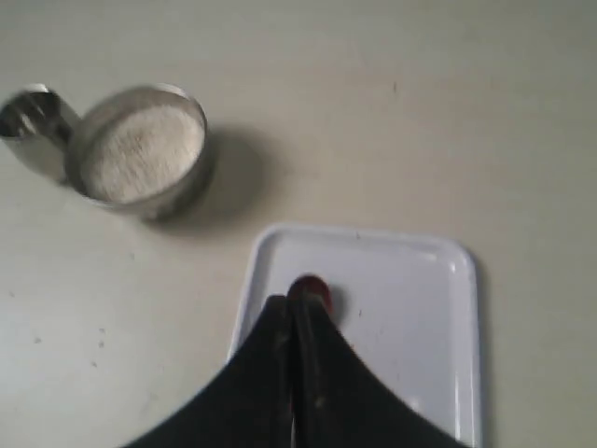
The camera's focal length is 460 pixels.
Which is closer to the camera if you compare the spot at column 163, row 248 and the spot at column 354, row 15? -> The spot at column 163, row 248.
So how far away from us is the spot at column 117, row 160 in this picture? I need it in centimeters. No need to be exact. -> 47 centimeters.
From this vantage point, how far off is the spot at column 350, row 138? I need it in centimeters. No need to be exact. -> 49 centimeters.
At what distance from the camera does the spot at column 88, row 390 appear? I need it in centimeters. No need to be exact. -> 39 centimeters.
